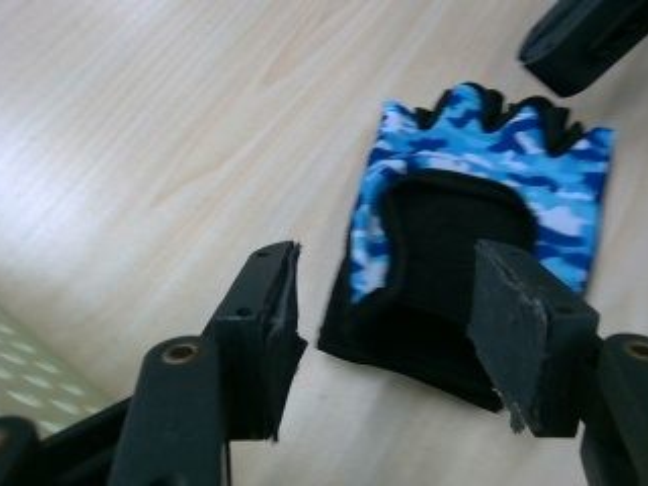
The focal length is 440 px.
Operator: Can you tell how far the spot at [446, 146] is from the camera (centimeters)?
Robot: 16.5 centimeters or so.
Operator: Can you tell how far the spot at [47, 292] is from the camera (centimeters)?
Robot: 20.9 centimeters or so.
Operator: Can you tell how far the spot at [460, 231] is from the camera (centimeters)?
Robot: 14.0 centimeters or so.
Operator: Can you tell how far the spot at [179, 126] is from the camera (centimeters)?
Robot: 24.1 centimeters or so.
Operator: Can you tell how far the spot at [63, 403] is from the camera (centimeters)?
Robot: 14.2 centimeters or so.
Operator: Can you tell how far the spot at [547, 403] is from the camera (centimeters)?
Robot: 6.8 centimeters or so.
